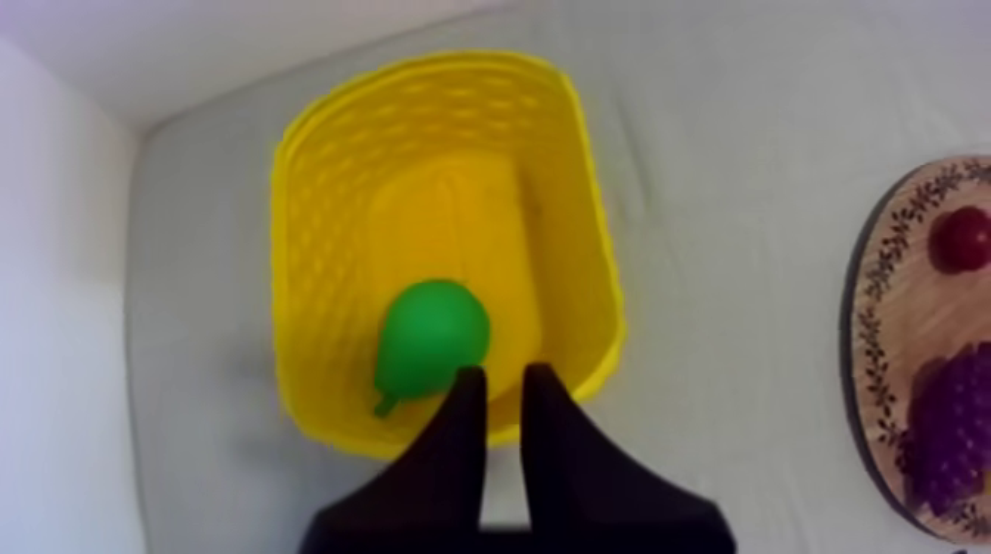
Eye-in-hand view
Operator: how wide the pear is (centimetres)?
Robot: around 7 centimetres
Operator: Nearer to camera: the pear, or the yellow basket?
Robot: the yellow basket
Operator: how far between the yellow basket at column 590, row 192 and the pear at column 432, row 338
Give it in centimetres.
Robot: around 14 centimetres
